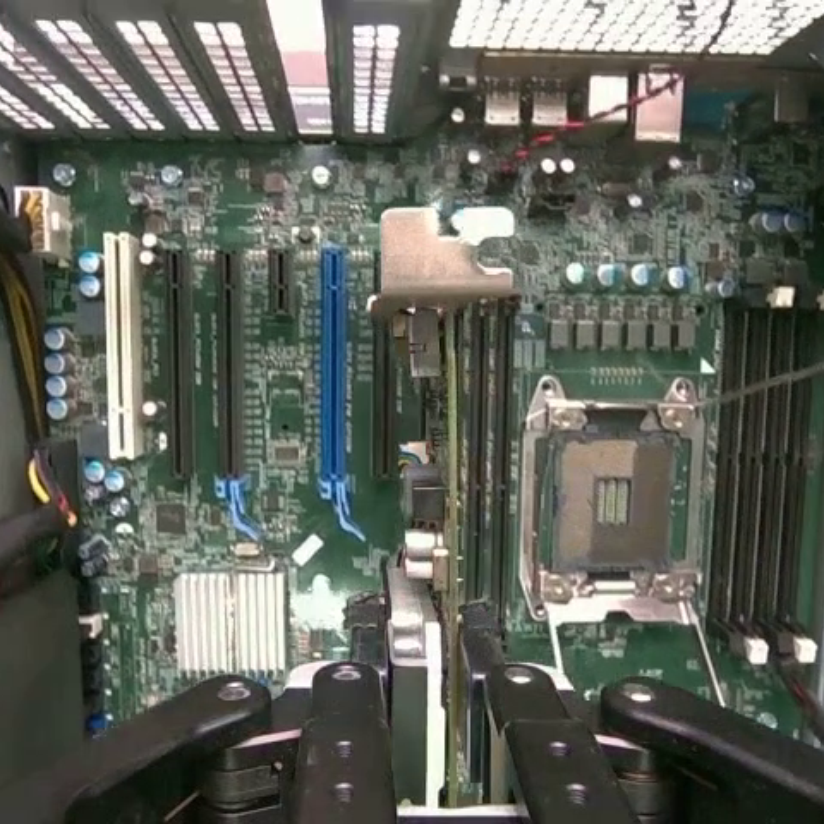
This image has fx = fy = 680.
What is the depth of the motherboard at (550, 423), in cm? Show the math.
Physical size: about 31.1 cm
Edges: (66, 434), (821, 418)
Size in the image = sqrt((821 - 66)^2 + (434 - 418)^2) = 755 px
Depth = focal length * physical size / size in the image = 680 * 31.1 / 755 = 28.0 cm
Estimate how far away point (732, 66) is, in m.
0.235
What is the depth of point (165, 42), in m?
0.177
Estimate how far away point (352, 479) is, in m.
0.275
